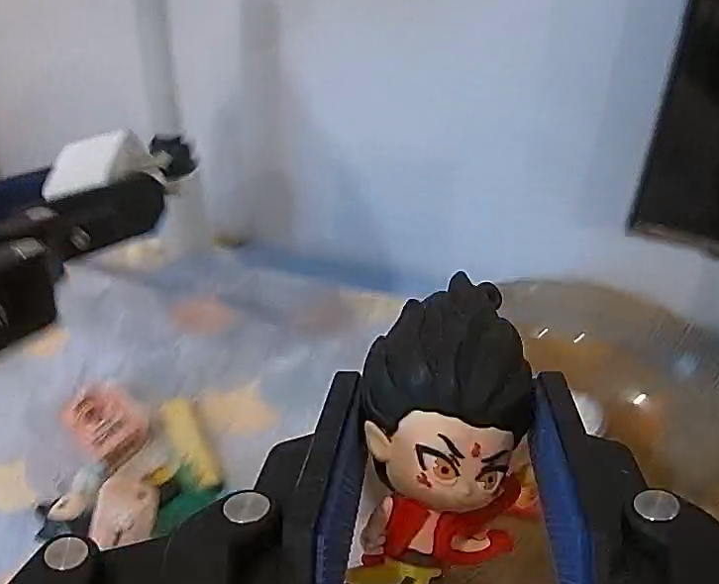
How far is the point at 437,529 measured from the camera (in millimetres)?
112

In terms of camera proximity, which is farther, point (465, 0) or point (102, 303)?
point (102, 303)

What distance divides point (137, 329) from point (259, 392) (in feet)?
0.371

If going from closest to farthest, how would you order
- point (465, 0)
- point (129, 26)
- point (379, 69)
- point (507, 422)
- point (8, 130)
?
point (507, 422)
point (465, 0)
point (379, 69)
point (129, 26)
point (8, 130)

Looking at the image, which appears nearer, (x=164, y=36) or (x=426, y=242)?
(x=164, y=36)

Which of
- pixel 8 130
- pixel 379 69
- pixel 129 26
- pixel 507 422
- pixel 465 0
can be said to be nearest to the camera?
pixel 507 422

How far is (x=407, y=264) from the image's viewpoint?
539 millimetres

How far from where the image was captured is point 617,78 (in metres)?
0.380

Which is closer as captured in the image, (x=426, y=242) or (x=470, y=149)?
(x=470, y=149)

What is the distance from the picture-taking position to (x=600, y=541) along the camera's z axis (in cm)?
7.1

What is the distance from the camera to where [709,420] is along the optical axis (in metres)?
0.375

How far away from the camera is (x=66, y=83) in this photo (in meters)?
0.540

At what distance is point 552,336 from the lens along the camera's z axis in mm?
427

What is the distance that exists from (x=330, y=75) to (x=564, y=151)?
189mm

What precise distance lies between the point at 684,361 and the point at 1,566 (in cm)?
49.3

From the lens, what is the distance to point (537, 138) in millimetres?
428

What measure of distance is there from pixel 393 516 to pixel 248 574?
0.160ft

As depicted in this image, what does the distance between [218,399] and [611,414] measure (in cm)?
28.6

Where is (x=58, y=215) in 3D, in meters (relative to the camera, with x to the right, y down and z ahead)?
(-0.076, -0.017, 0.140)

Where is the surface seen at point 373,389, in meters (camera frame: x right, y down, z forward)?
(0.002, 0.018, 0.113)

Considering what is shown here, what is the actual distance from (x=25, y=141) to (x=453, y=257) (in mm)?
492

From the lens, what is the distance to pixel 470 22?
39.1cm

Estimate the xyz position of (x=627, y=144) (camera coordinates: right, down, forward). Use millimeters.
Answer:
(194, -107, 407)
